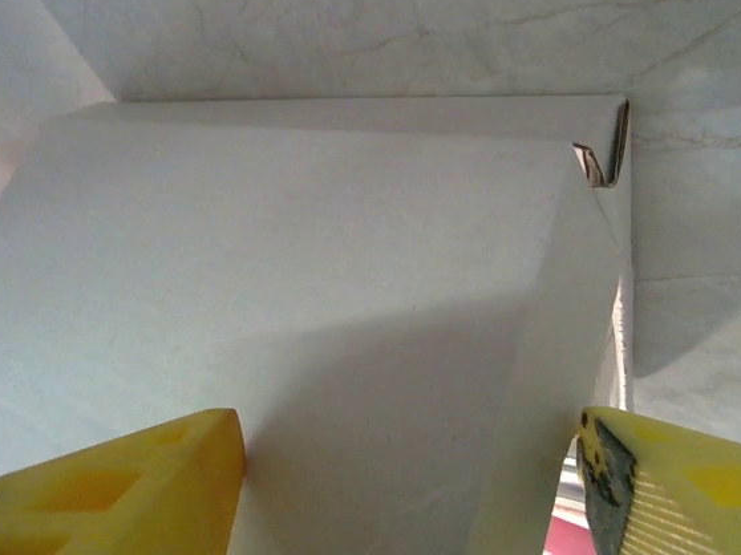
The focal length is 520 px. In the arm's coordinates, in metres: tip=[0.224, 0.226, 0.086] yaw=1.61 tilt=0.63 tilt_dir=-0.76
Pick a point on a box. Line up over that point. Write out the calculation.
Box: at (381, 276)
Where the gripper would land: (408, 434)
Gap right in the image ≈ -0.016 m
Gap up in the image ≈ 0.014 m
Image right, in the arm's axes = (cos(yaw), sin(yaw)) = (cos(1.61), sin(1.61)) = (-0.039, 0.999)
Image up, in the arm's axes = (-sin(yaw), cos(yaw)) = (-0.999, -0.039)
Move = gap right * image right + gap up * image up = -0.016 * (-0.039, 0.999) + 0.014 * (-0.999, -0.039) = (-0.013, -0.017) m
Target = tip + move = (0.224, 0.226) + (-0.013, -0.017) = (0.211, 0.209) m
Length of the move = sqrt((-0.013)^2 + (-0.017)^2) = 0.021 m
Already lined up (within 0.02 m)? 0.021 >= 0.02, so no
